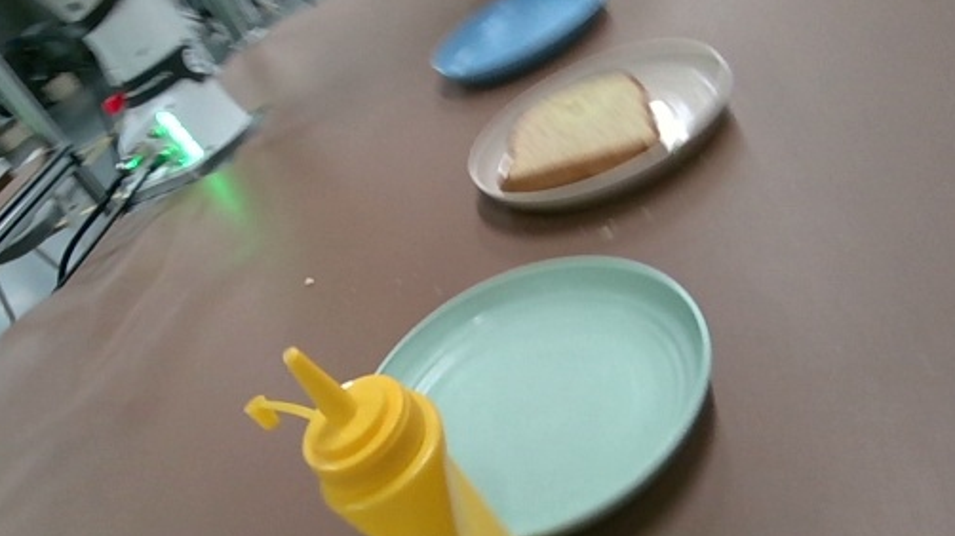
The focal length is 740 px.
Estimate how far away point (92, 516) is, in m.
0.544
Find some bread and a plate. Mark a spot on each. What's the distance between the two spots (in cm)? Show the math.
Bread: at (590, 126), depth ~ 54.9 cm
Plate: at (683, 75), depth ~ 56.1 cm
Difference across the image ~ 8.7 cm
Depth difference = 56.1 - 54.9 = 1.2 cm
Total distance = sqrt(difference across the image**2 + depth difference**2) = sqrt(8.7**2 + 1.2**2) = 8.8 cm
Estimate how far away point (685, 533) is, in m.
0.308
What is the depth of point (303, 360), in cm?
21.6
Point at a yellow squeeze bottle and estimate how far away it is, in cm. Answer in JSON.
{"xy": [375, 436], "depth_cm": 21.4}
